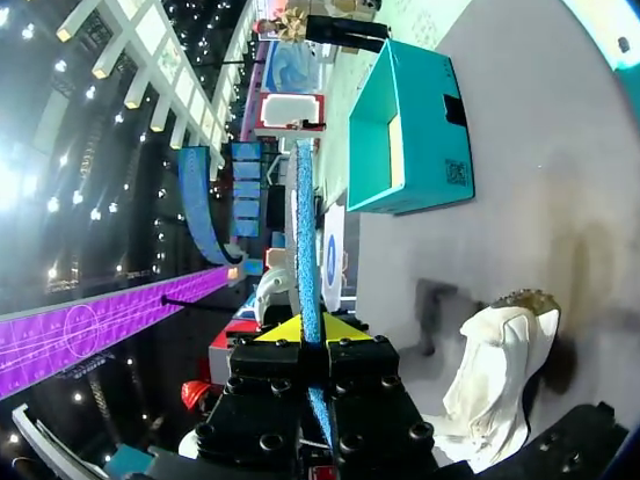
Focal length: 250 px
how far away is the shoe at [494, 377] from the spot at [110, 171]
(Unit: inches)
My estimate is 284.2 in.

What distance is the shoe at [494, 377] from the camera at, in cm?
Its depth is about 18.1 cm.

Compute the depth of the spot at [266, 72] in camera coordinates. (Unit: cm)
Depth: 690.2 cm.

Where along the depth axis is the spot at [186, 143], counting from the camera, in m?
I'd say 6.965 m.

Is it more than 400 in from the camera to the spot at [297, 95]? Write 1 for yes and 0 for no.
0

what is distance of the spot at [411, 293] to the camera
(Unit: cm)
It's 57.5 cm away.

